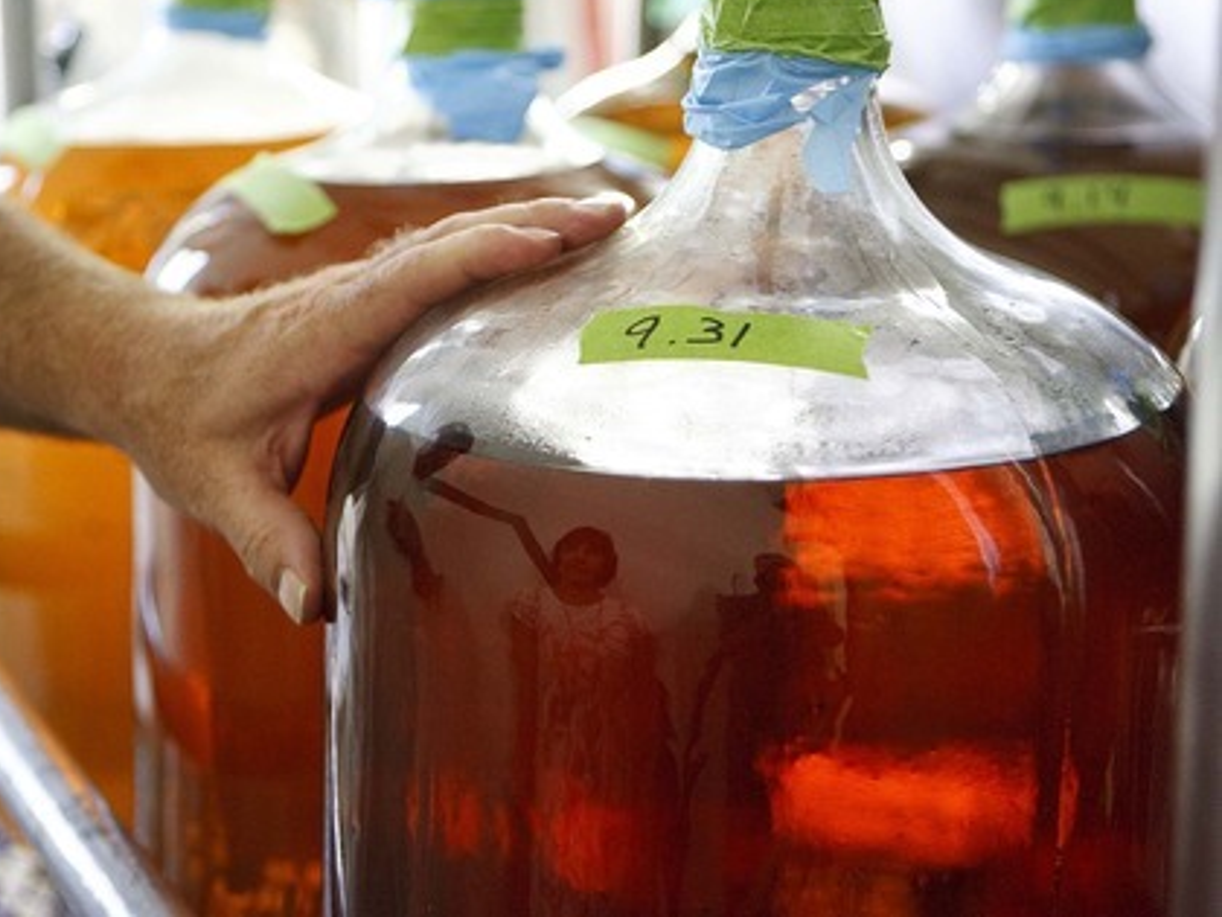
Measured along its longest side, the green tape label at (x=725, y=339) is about 0.08 m.
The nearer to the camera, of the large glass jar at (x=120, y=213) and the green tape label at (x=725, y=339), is the green tape label.
